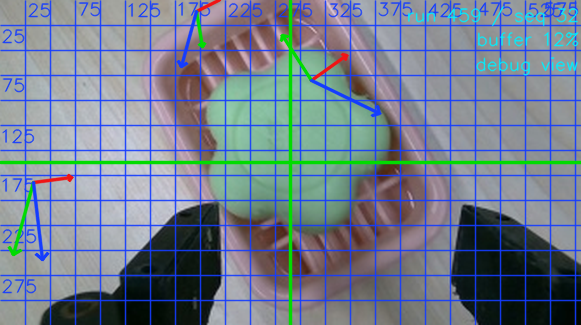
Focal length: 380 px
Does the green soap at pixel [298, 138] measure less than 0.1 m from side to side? yes
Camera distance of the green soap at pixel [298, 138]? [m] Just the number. 0.126
